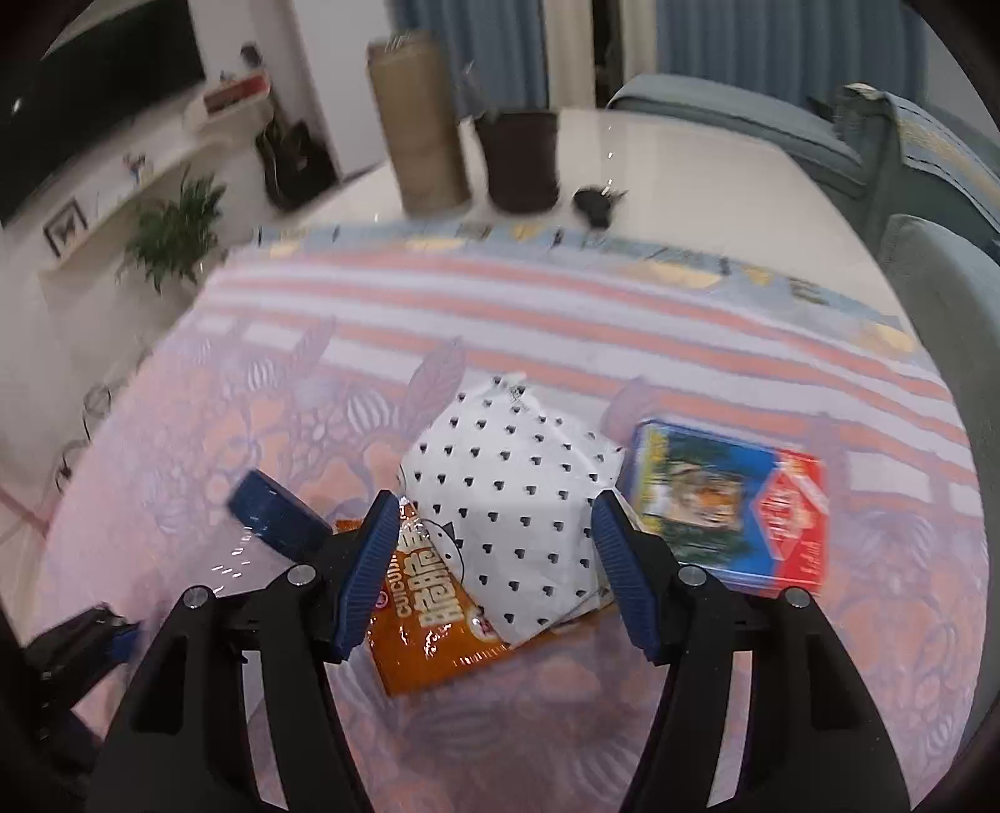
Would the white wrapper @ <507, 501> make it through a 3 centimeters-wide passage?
no
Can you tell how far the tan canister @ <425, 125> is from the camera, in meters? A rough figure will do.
about 0.26 meters
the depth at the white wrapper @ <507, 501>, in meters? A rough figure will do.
about 0.13 meters
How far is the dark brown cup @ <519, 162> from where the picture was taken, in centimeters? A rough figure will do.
about 28 centimeters
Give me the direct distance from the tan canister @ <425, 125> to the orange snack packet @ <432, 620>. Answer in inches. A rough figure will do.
about 13 inches
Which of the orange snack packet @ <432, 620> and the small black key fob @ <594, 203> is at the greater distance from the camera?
the small black key fob
